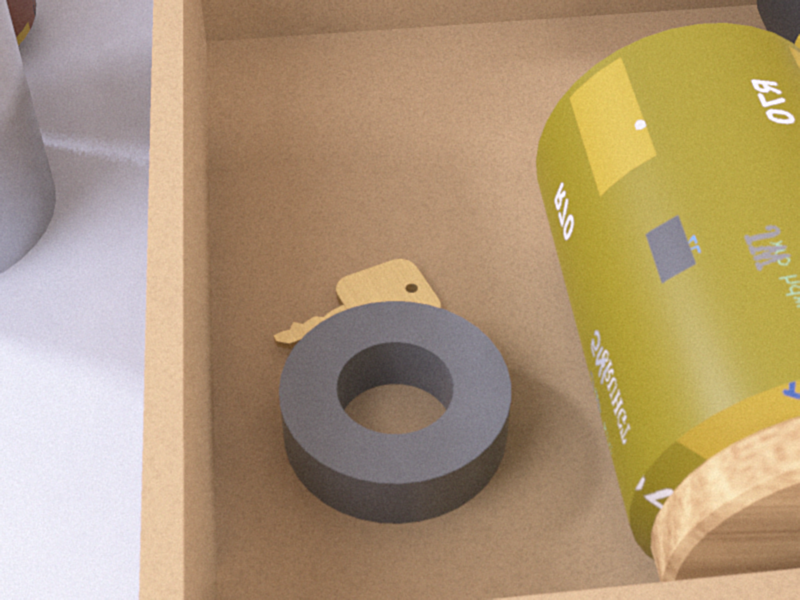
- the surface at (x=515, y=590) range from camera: 34 cm
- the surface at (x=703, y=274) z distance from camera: 30 cm
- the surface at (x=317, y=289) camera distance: 41 cm
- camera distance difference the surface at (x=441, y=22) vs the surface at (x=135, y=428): 12 cm
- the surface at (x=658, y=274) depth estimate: 31 cm
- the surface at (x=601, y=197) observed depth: 34 cm
